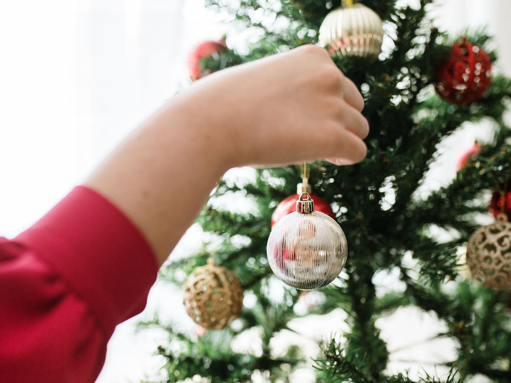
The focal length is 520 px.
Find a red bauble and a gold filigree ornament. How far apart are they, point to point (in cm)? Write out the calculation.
Red bauble: at (463, 74), depth: about 47.1 cm
Gold filigree ornament: at (500, 255), depth: about 47.0 cm
Gap in the image plane: about 16.8 cm
Depth gap = 47.1 - 47.0 = 0.1 cm
Distance = sqrt(gap in the image plane^2 + depth gap^2) = sqrt(16.8^2 + 0.1^2) = 16.8 cm
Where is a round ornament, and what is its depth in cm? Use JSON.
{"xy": [306, 247], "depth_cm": 38.1}
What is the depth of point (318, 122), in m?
0.315
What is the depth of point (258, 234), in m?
0.540
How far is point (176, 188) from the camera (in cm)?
28.4
